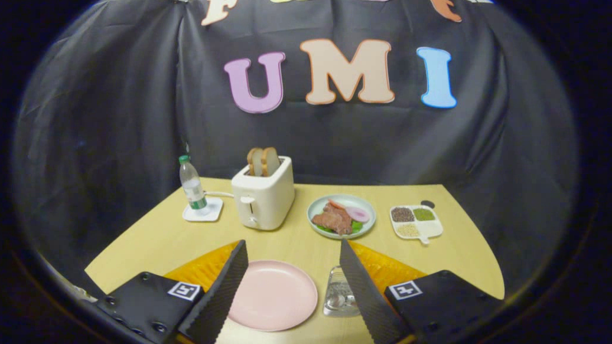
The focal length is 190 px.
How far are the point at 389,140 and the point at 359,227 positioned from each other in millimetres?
443

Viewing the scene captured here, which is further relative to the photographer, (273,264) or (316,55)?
(316,55)

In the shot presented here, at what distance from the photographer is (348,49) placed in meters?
0.59

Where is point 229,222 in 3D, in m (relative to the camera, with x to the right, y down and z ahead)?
(-0.239, 0.185, 0.557)

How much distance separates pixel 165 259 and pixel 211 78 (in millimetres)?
863

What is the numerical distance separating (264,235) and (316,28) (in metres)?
0.88

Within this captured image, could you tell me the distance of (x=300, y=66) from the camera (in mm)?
657

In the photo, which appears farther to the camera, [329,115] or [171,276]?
[329,115]

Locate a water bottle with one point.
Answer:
(192,184)

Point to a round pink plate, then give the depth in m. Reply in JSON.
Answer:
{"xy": [274, 294], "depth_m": 0.323}

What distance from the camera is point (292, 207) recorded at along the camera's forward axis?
64.0 cm

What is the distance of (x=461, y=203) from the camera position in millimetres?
666

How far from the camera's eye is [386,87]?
637 mm

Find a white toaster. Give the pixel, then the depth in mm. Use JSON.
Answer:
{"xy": [263, 200], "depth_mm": 472}

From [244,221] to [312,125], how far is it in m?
0.50

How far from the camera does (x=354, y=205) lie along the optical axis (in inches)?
24.46

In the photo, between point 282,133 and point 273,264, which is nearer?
point 273,264

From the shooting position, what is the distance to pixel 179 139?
89.7 cm

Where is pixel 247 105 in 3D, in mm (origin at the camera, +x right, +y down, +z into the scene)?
(-254, -333, 768)

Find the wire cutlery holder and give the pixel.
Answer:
(337, 295)

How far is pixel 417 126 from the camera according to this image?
682 millimetres
